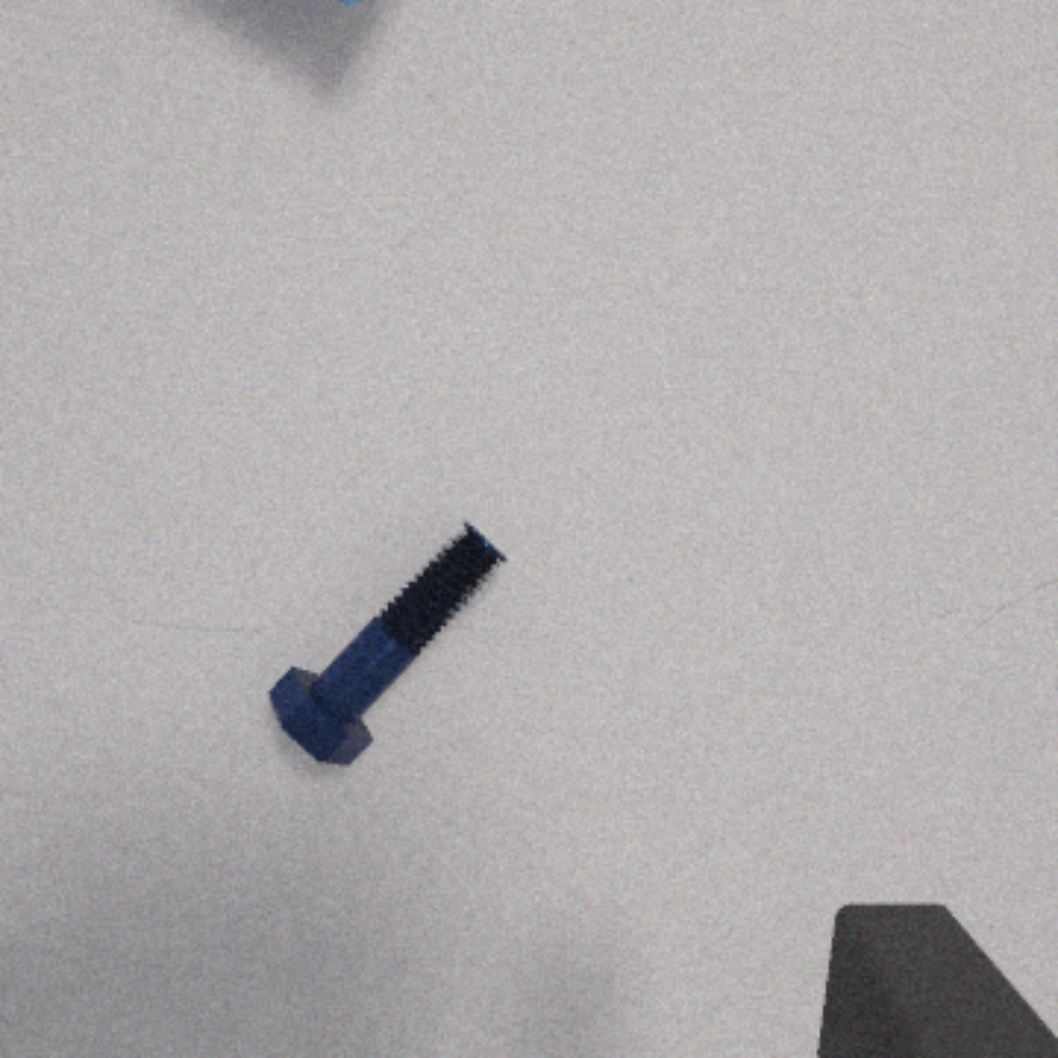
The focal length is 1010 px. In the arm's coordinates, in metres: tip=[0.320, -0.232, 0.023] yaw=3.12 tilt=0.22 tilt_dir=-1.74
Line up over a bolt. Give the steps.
Bolt: at (380, 653)
Going straight down, the gripper lands at: (372, 731)
Offset right in the picture ≈ 0.002 m
Offset up in the picture ≈ 0.013 m
Picture right, in the arm's axes = (cos(yaw), sin(yaw)) = (cos(3.12), sin(3.12)) = (-1.000, 0.022)
Picture up, in the arm's axes = (-sin(yaw), cos(yaw)) = (-0.022, -1.000)
Move = offset right × picture right + offset up × picture up = 0.002 × (-1.000, 0.022) + 0.013 × (-0.022, -1.000) = (-0.002, -0.013) m
Target = tip + move = (0.320, -0.232) + (-0.002, -0.013) = (0.318, -0.245) m
Distance to move = √((-0.002)² + (-0.013)²) = 0.013 m
Lined up already (within 0.02 m)? 0.013 < 0.02, so yes
